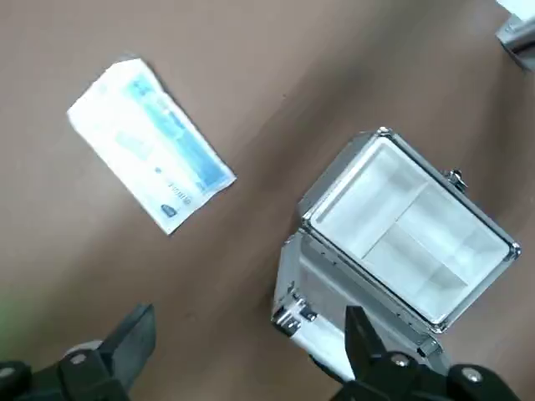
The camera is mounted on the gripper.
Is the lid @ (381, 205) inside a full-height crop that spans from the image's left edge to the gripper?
no
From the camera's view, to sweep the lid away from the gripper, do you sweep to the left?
no
